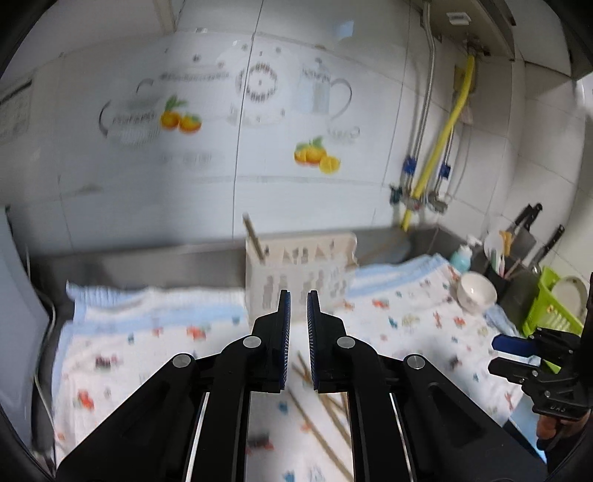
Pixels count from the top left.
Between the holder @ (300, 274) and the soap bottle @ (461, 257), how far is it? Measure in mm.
509 millimetres
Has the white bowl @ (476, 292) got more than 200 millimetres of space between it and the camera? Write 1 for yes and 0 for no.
1
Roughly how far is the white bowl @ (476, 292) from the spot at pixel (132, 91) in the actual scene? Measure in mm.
871 millimetres
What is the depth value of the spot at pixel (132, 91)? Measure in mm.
211 millimetres
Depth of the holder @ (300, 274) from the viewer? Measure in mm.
333 millimetres
